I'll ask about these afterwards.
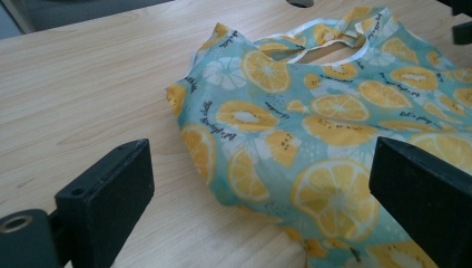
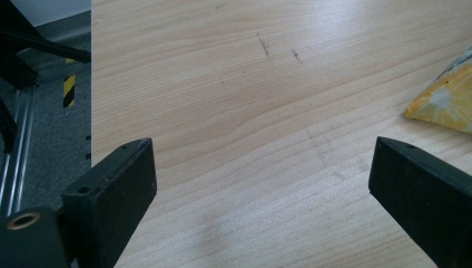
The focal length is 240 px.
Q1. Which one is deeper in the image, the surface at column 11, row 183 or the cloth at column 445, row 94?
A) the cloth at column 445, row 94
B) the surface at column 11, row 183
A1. B

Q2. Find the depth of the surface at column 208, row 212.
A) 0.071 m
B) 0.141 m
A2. B

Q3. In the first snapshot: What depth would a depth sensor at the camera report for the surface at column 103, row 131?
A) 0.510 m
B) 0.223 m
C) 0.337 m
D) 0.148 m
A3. B

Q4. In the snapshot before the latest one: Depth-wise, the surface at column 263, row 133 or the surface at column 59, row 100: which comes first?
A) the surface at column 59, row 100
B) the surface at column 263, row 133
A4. B

